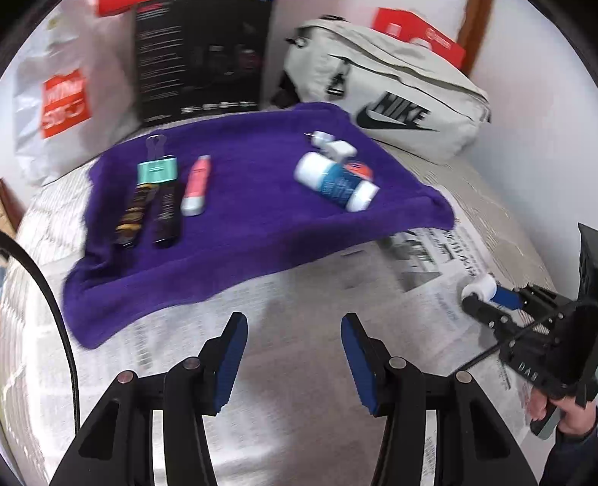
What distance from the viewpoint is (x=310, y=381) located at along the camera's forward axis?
0.437 feet

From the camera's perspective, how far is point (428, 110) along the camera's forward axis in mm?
294

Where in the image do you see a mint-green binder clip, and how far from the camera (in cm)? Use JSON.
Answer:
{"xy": [158, 171], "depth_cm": 20.9}

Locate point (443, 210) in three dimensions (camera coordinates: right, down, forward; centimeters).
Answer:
(16.7, -4.1, 23.1)

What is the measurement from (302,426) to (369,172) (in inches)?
9.91

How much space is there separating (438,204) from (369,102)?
19.6 centimetres

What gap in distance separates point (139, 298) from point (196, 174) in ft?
0.449

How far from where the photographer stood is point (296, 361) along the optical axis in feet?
0.464

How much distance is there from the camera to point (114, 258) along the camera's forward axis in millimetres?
144

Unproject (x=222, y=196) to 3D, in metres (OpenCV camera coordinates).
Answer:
(-0.074, -0.046, 0.216)

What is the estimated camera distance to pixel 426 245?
22.9 centimetres

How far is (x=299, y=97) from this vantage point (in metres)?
0.379

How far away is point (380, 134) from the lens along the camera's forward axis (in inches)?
13.40

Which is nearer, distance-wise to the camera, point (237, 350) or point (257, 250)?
point (237, 350)

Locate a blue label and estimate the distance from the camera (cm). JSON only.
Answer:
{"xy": [336, 180], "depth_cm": 20.9}

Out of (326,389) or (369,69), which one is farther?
(369,69)

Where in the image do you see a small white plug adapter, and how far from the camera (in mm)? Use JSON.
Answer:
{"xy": [332, 144], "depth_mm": 261}

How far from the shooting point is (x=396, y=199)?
24.2cm

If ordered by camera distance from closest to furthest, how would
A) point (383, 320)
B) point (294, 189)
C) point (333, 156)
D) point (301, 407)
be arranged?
point (301, 407), point (383, 320), point (294, 189), point (333, 156)

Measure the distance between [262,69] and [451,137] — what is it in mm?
339
